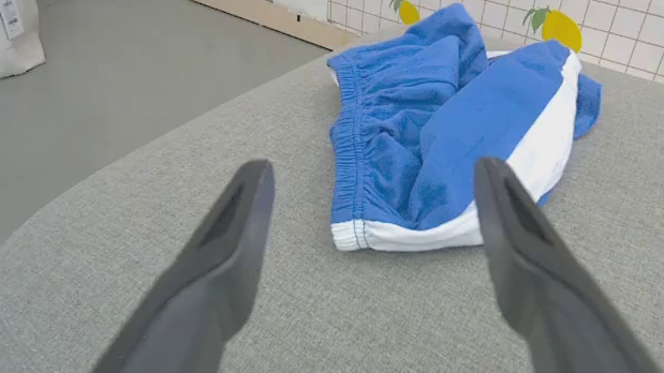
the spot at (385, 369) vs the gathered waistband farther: The gathered waistband
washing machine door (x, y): No washing machine door visible
